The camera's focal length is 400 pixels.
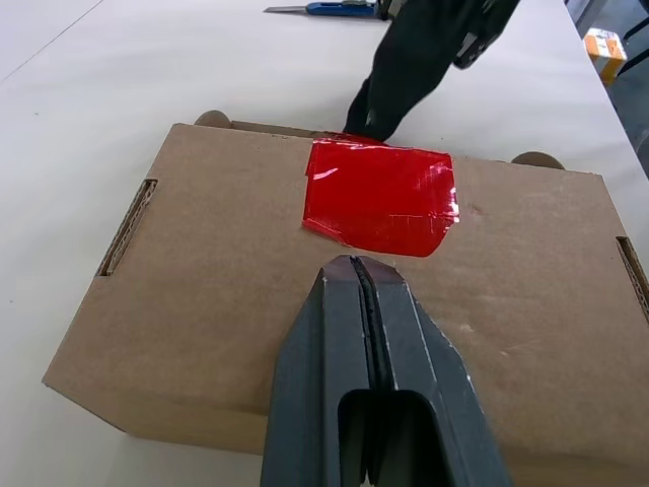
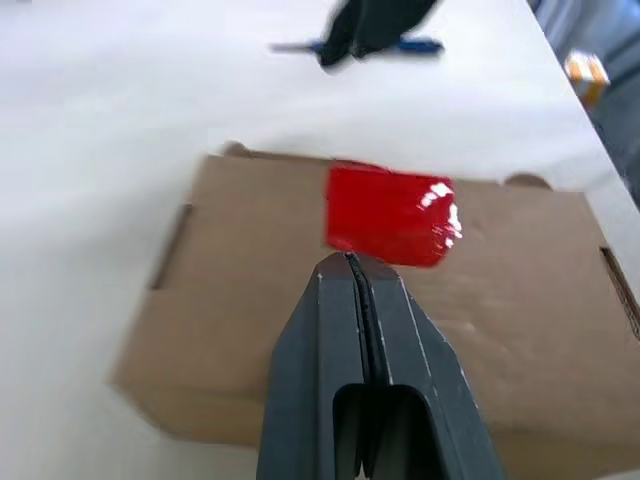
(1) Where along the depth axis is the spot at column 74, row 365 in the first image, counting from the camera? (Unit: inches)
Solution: 3.5 in.
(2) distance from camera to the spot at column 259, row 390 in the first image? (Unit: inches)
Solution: 3.4 in.
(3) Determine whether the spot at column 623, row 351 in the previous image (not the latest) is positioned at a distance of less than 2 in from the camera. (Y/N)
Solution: N.
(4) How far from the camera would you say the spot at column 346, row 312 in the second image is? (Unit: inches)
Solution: 2.6 in.
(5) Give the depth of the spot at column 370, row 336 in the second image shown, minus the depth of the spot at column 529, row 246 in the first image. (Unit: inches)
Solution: -2.1 in.
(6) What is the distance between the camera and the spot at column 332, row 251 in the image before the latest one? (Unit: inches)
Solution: 4.4 in.
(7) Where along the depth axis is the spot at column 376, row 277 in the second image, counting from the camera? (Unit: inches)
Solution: 2.9 in.
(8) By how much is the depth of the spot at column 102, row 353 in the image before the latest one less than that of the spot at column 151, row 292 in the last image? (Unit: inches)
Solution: 1.4 in.
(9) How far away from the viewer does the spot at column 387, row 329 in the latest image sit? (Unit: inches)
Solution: 2.5 in.
